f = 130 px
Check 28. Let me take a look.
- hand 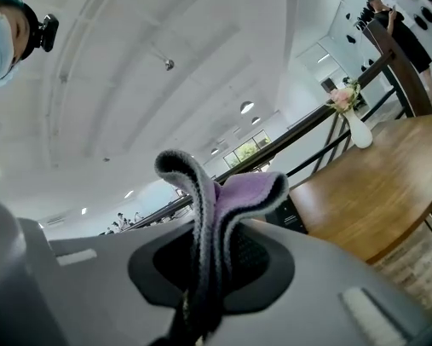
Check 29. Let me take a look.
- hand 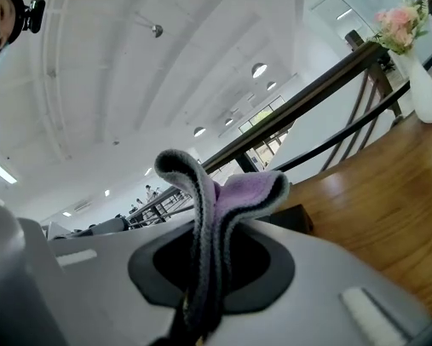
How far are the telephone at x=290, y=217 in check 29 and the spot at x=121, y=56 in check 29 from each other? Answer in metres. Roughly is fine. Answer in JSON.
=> {"result_m": 3.6}
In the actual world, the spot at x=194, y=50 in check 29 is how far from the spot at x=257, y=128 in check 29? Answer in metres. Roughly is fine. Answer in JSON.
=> {"result_m": 3.8}
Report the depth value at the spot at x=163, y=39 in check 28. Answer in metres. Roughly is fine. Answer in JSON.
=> {"result_m": 1.7}
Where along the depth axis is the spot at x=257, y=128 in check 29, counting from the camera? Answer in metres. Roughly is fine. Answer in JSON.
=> {"result_m": 0.5}
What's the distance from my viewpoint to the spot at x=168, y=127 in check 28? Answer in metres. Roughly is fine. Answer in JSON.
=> {"result_m": 4.6}
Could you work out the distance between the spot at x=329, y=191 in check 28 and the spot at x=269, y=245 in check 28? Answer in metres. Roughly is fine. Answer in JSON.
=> {"result_m": 0.6}
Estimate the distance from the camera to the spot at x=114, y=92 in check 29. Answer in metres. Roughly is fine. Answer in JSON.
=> {"result_m": 2.4}
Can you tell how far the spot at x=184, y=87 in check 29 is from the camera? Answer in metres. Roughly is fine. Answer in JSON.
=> {"result_m": 3.8}
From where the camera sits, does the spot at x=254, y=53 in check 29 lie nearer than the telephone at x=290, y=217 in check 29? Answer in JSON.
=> {"result": false}
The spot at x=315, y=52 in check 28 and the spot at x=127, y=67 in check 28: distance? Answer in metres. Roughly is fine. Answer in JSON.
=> {"result_m": 5.0}
